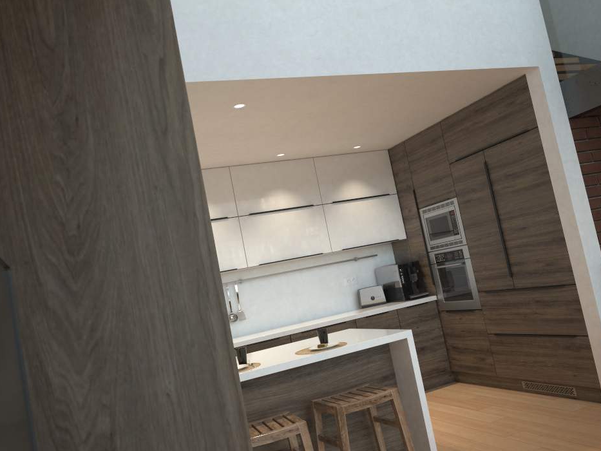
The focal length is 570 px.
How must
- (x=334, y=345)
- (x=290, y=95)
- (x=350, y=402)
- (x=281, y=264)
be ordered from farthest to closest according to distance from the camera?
(x=281, y=264) → (x=290, y=95) → (x=334, y=345) → (x=350, y=402)

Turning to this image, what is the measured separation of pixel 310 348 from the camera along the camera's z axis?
3244mm

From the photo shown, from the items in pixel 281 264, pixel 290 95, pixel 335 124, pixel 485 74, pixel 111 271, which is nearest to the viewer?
pixel 111 271

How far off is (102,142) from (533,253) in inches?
168

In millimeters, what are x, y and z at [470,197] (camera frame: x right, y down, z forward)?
(1452, -239, 4877)

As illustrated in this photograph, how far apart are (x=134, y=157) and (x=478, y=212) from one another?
15.0ft

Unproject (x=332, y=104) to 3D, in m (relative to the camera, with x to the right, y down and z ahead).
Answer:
(0.22, -0.84, 3.95)

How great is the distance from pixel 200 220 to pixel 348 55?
10.1ft

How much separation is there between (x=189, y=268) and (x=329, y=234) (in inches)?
196

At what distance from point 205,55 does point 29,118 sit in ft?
8.91

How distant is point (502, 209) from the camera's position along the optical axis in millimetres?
4555

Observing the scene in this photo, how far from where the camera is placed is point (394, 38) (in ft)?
11.8

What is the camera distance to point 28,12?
0.54 metres

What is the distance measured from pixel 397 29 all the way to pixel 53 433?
3.53m

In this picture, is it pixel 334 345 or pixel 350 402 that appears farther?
pixel 334 345

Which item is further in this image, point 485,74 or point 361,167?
point 361,167

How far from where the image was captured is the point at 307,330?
4986 millimetres

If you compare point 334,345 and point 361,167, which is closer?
point 334,345

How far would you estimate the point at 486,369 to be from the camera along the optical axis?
5.01 metres

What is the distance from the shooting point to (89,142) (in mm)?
544

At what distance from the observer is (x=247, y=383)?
3.13 m

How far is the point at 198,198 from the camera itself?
574 mm

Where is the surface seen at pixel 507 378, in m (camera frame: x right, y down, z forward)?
(1.75, 1.30, 4.84)
